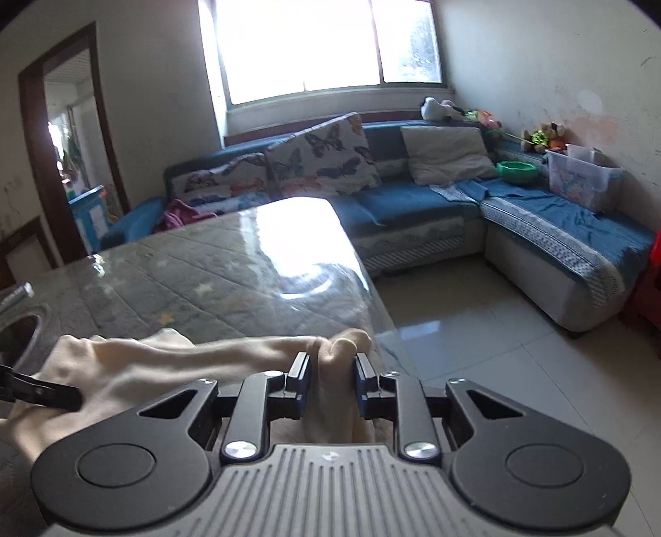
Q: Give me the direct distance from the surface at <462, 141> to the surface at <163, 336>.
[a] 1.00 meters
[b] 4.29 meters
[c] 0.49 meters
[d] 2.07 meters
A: d
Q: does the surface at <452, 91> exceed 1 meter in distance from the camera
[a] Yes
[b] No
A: a
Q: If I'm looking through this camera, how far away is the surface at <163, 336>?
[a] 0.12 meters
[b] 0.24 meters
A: b
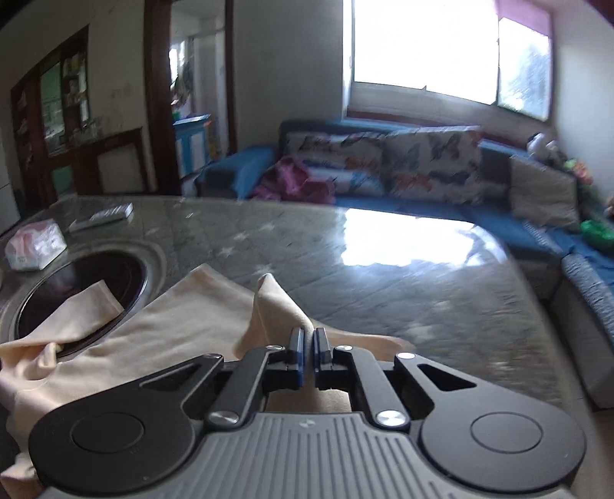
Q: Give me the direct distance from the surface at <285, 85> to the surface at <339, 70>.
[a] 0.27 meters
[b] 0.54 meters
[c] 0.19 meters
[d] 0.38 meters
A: d
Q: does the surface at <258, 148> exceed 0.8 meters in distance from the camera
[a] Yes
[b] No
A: a
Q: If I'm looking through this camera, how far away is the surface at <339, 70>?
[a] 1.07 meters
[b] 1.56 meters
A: b
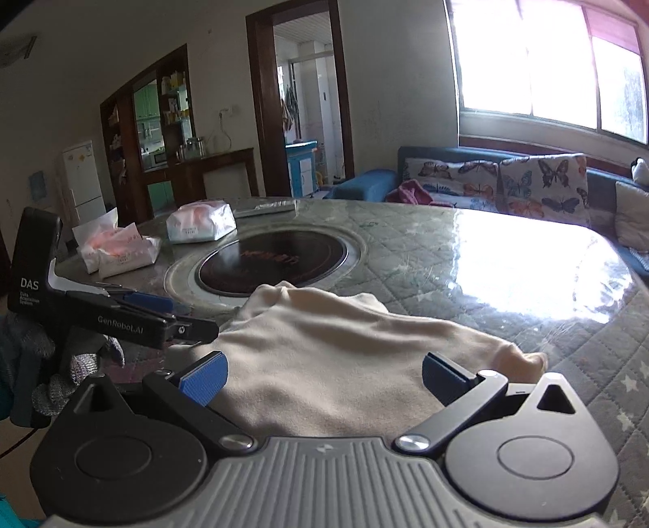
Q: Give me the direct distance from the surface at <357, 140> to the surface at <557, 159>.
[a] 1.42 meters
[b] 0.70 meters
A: a
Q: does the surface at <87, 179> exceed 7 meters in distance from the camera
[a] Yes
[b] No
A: b
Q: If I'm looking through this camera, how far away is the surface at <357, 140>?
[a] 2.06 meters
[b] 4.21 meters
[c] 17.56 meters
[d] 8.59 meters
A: a
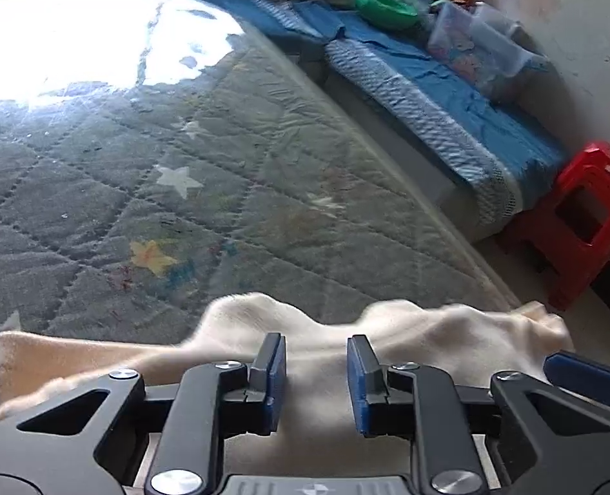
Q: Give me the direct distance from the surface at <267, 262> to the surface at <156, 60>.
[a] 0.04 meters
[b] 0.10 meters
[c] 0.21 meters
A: c
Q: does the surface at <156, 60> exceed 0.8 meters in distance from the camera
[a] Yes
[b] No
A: b
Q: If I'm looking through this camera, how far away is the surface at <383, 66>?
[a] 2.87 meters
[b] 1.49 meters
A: b
